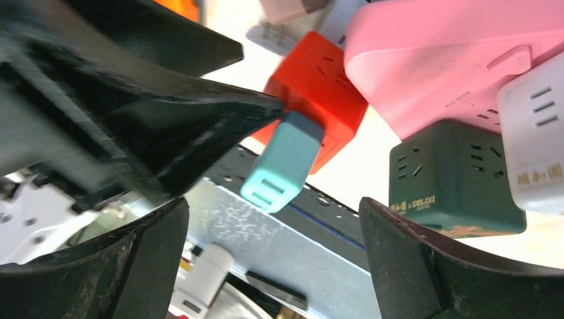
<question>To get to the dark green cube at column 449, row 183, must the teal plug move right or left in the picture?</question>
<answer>Right</answer>
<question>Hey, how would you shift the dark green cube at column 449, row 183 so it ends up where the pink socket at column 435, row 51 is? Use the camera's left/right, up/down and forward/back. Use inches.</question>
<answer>Left by 0.9 inches, up by 2.3 inches, back by 1.1 inches</answer>
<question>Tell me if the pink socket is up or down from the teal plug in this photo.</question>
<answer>Up</answer>
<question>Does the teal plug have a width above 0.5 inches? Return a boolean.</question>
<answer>True</answer>
